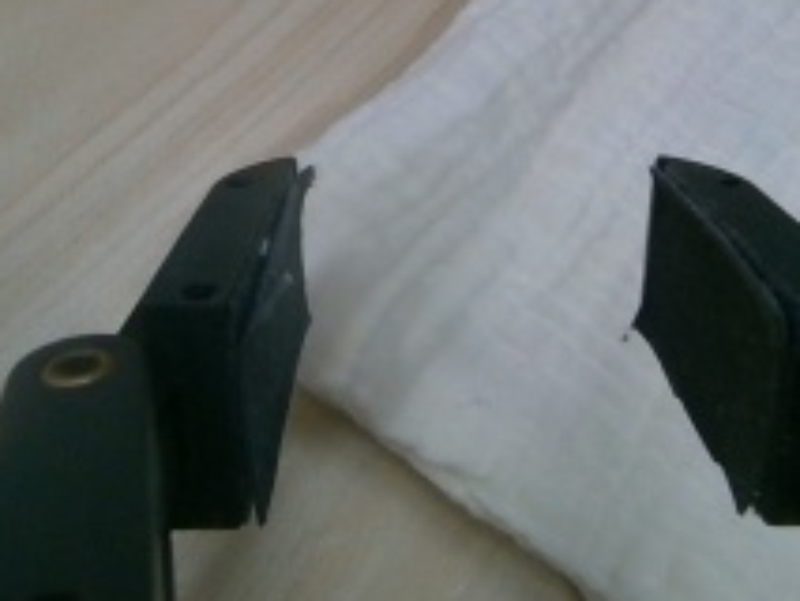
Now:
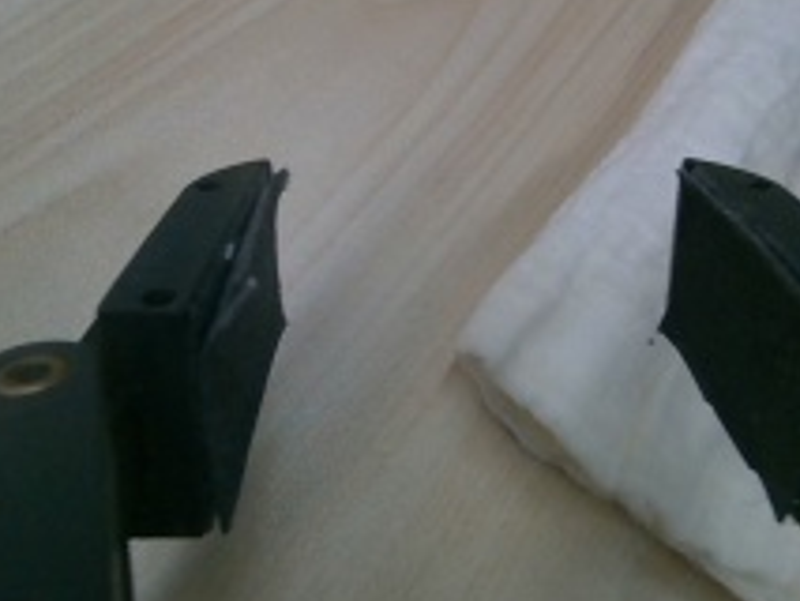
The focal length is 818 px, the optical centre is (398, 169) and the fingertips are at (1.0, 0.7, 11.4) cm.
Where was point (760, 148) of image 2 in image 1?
[512, 92]
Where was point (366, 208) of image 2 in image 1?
[132, 144]
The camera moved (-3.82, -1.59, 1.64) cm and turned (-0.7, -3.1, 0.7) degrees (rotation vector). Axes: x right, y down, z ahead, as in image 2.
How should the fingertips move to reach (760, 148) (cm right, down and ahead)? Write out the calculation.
Match in image 1: (512, 92)
Lens distortion: small
Corrected for the turn = (512, 92) rotated by (0.7, 3.1, -0.7) degrees = (557, 79)
Shift in x = 557 - 760 = -203 px
Pixels from centre = 557 - 398 = 159 px
Depth = (focal length * move right - pixels from centre * move ahead) / shift = (818 * (-3.82) - 159 * 1.64) / (-203) = (-3124.76 - 260.76) / (-203) = -3385.52 / (-203) = 16.7 cm
Right of the camera = (x - centre x) * depth / focal length = (760 - 398) * 16.7 / 818 = 7.4 cm
Down from the camera = (y - centre y) * depth / focal length = (148 - 169) * 16.7 / 818 = -0.4 cm
From the fingertips = (right, down, depth) - fingertips = (7.4, -0.4, 16.7) - (1.0, 0.7, 11.4) = (6.4, -1.1, 5.3) cm
Between the fingers? no
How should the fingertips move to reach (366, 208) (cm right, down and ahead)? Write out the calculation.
Match in image 1: (132, 144)
Lens distortion: small
Corrected for the turn = (132, 144) rotated by (0.7, 3.1, -0.7) degrees = (180, 137)
Shift in x = 180 - 366 = -186 px
Pixels from centre = 180 - 398 = -218 px
Depth = (focal length * move right - pixels from centre * move ahead) / shift = (818 * (-3.82) - (-218) * 1.64) / (-186) = (-3124.76 - (-357.52)) / (-186) = -2767.24 / (-186) = 14.9 cm
Right of the camera = (x - centre x) * depth / focal length = (366 - 398) * 14.9 / 818 = -0.6 cm
Down from the camera = (y - centre y) * depth / focal length = (208 - 169) * 14.9 / 818 = 0.7 cm
From the fingertips = (right, down, depth) - fingertips = (-0.6, 0.7, 14.9) - (1.0, 0.7, 11.4) = (-1.6, 0.0, 3.5) cm
Between the fingers? no
